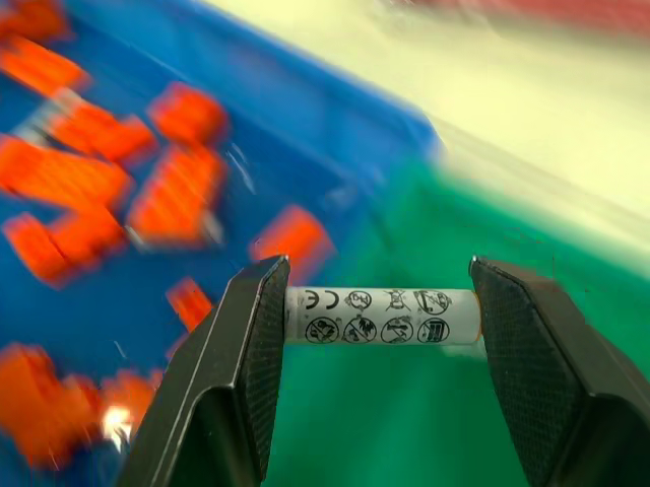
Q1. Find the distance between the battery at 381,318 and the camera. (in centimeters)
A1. Close to 9.4 cm.

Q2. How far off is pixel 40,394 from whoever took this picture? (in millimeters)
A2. 168 mm, roughly.

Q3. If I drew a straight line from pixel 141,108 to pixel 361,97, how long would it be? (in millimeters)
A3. Somewhere around 152 mm.

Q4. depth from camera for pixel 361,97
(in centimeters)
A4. 18.9 cm, roughly.

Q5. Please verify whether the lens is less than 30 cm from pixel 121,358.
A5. Yep.

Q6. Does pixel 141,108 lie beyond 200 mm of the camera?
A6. Yep.

